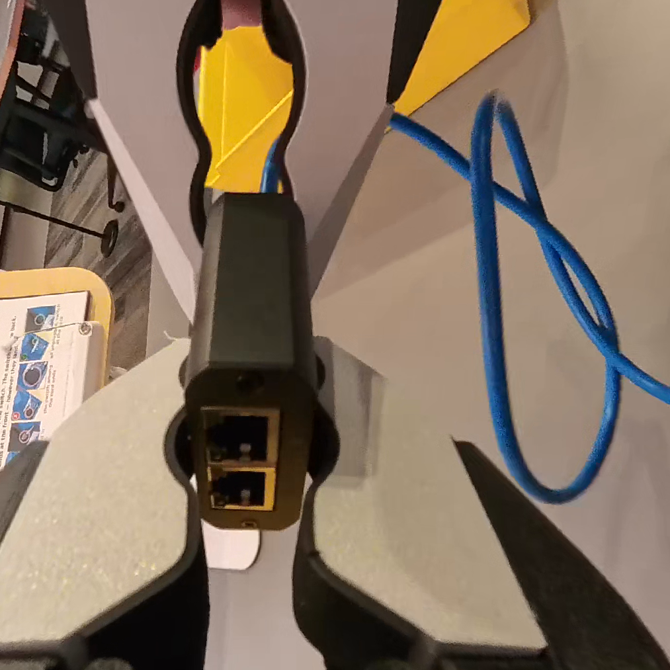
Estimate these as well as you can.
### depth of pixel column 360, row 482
8.4 centimeters

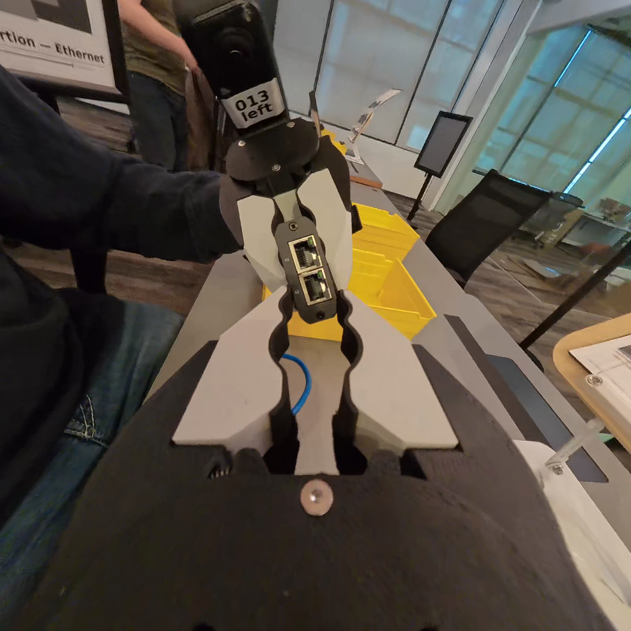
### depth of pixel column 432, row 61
400.8 centimeters

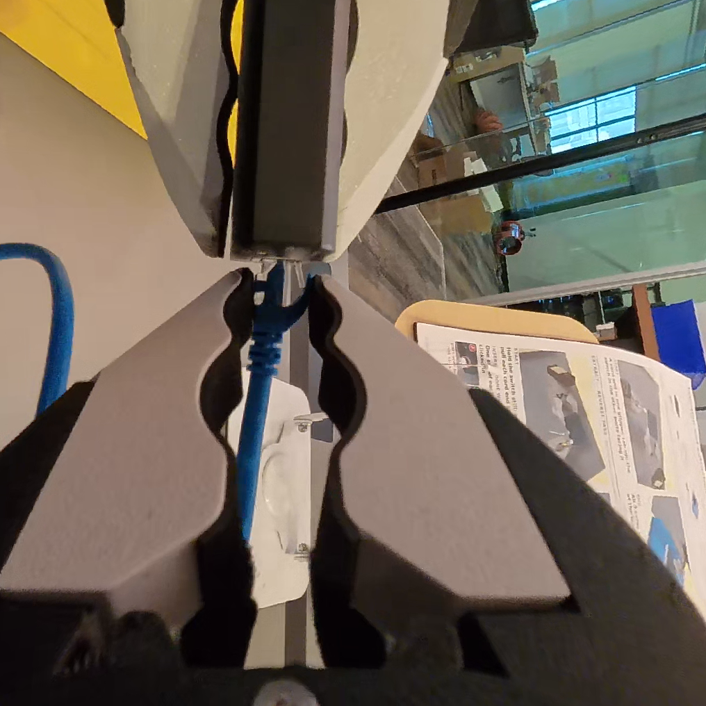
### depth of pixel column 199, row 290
50.9 centimeters

